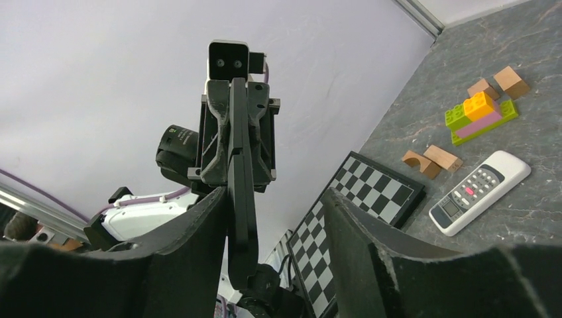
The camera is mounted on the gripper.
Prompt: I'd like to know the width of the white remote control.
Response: approx. 0.048 metres

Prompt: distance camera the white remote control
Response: approx. 0.366 metres

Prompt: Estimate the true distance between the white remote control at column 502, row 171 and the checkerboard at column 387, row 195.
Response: approx. 0.196 metres

